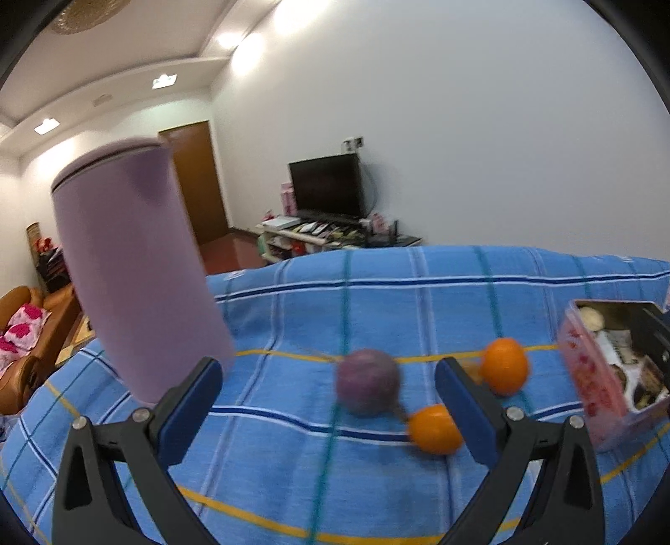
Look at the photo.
I need the actual distance from the TV at x=327, y=185 to the blue plaid cloth at x=293, y=319, not the on-screen one.
Answer:
approx 1.690 m
Can you tell me whether the blurred purple fruit at x=367, y=382 or the blue plaid cloth at x=293, y=319 is closer to the camera?
Answer:
The closer one is the blurred purple fruit.
Is the camera more than 0.1 m away from the tall lilac tumbler at x=134, y=268?
Answer:
yes
How far back from the lens is the TV at x=327, y=185?
Answer:
Around 1.772 m.
dist point x=192, y=175 to the tall lilac tumbler at x=134, y=268?
Answer:
approx 4.365 m
